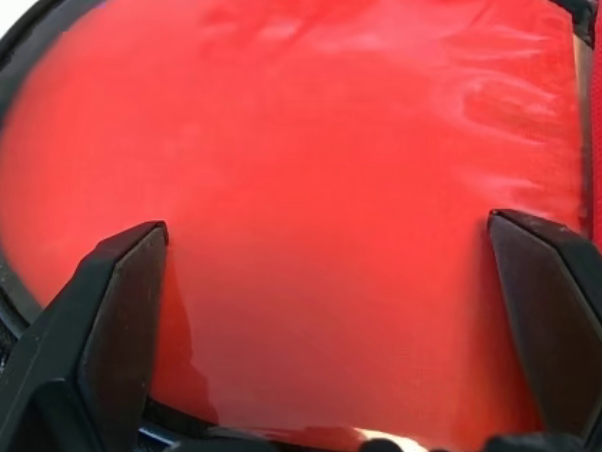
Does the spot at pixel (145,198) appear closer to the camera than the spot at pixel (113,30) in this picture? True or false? true
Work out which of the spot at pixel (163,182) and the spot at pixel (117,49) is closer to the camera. the spot at pixel (163,182)
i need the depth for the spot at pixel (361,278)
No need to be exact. 5 inches
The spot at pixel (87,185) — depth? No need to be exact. 6 inches
